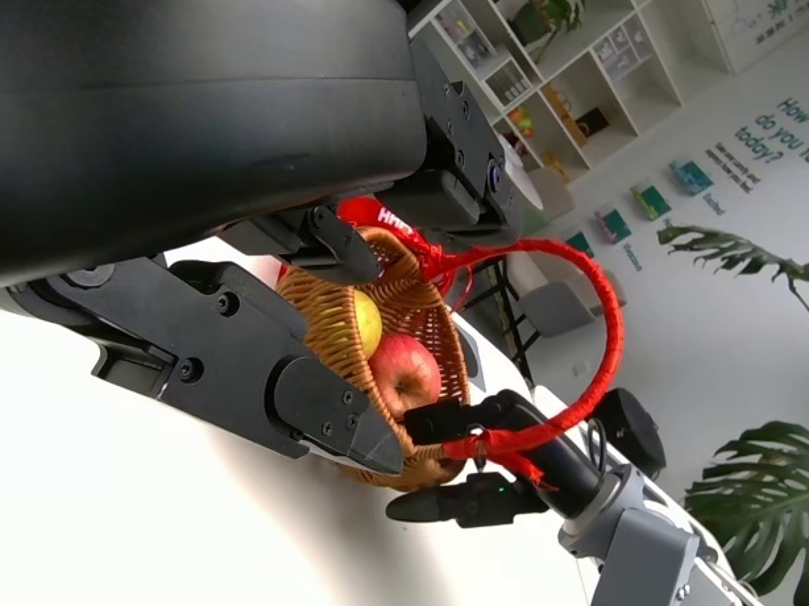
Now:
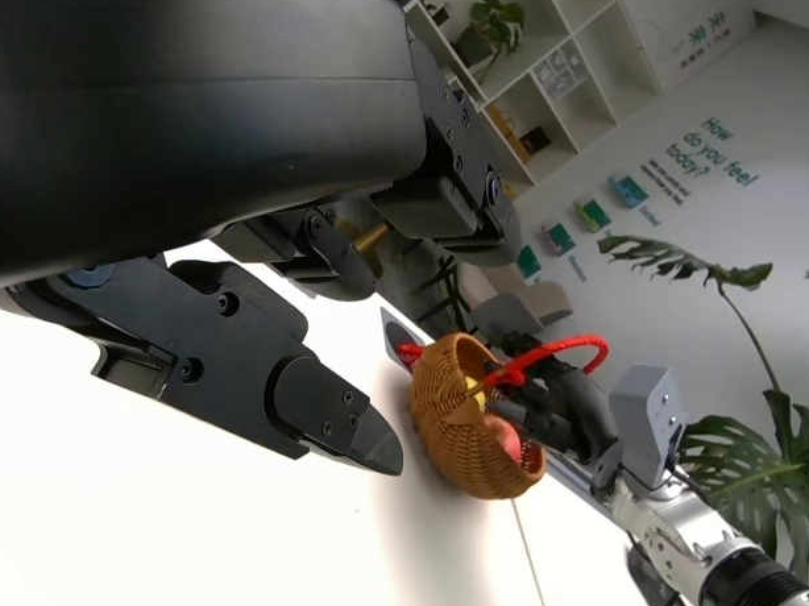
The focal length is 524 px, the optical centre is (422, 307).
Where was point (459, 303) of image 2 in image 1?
[507, 290]
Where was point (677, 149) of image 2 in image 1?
[748, 132]
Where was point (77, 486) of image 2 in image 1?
[116, 509]
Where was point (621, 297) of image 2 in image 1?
[678, 288]
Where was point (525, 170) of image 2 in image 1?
[580, 153]
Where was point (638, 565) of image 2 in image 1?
hidden
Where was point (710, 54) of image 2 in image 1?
[791, 28]
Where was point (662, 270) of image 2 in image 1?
[727, 264]
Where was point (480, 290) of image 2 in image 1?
[529, 278]
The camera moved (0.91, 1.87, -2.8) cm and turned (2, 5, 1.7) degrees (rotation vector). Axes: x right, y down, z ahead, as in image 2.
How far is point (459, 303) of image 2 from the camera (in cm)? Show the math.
Same point in image 1: (507, 290)
Lens distortion: small
With the camera's turn undone = (507, 290) rotated by (-2, -5, -1.7) degrees = (460, 307)
Disparity in y = 307 − 303 = 4 px, too small to triangulate
Estimated depth ≈ 320.1 cm
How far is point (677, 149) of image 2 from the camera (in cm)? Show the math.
Same point in image 1: (748, 132)
Lens distortion: small
With the camera's turn undone = (748, 132) rotated by (-2, -5, -1.7) degrees = (680, 151)
Disparity in x = 680 − 677 = 3 px, too small to triangulate
Estimated depth ≈ 336.3 cm
